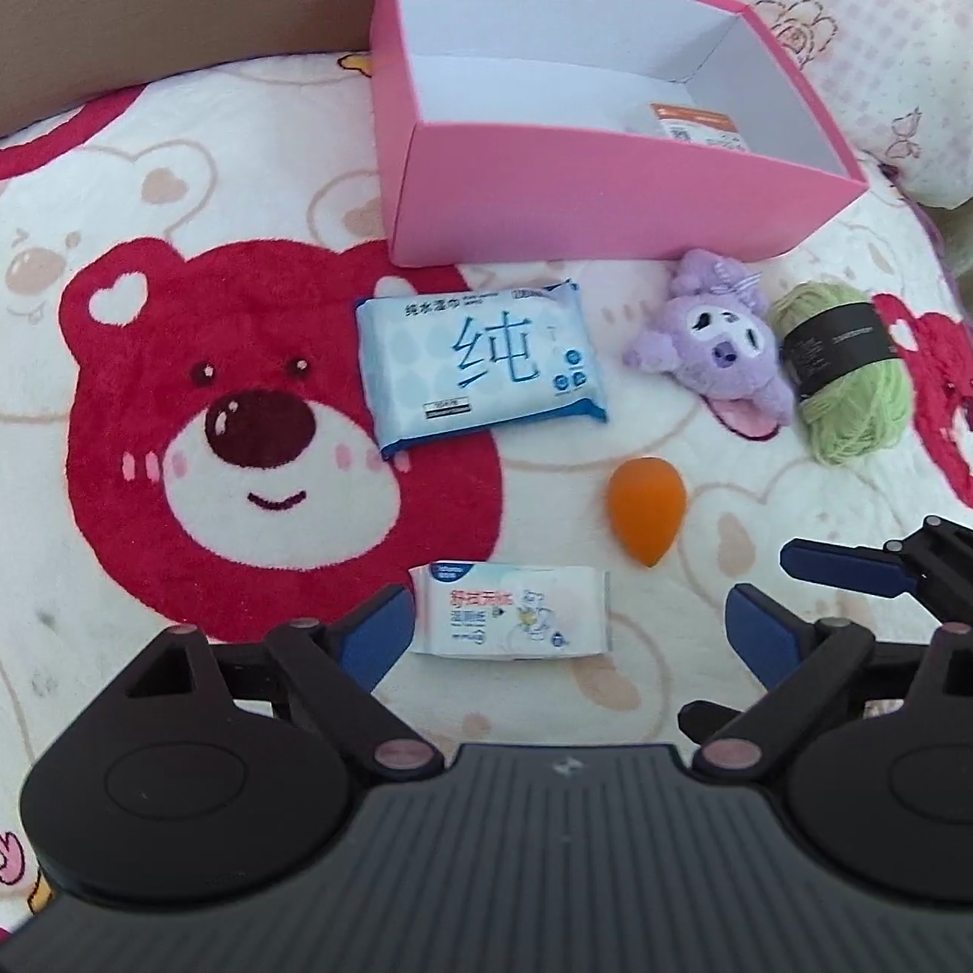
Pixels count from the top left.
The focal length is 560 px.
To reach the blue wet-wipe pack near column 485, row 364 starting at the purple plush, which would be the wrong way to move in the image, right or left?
right

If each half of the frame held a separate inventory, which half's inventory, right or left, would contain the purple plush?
right

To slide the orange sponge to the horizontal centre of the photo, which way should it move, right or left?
left

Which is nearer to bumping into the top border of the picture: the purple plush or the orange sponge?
the purple plush

